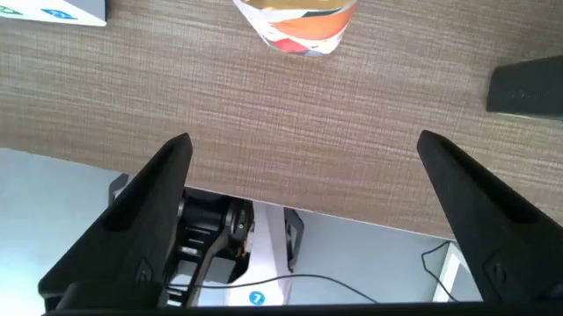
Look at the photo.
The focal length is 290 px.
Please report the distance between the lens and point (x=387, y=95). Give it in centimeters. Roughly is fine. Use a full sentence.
Point (x=387, y=95) sits 21 cm from the camera.
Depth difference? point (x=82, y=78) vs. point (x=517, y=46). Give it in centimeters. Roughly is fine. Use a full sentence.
The depth gap between point (x=517, y=46) and the farther point (x=82, y=78) is 4 cm.
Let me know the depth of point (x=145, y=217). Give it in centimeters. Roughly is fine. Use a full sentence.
In camera coordinates, point (x=145, y=217) has a depth of 8 cm.
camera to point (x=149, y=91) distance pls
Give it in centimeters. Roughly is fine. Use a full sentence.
From the lens, point (x=149, y=91) is about 23 cm away.
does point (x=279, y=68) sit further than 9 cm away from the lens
yes
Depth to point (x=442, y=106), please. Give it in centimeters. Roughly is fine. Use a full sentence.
Point (x=442, y=106) sits 21 cm from the camera.
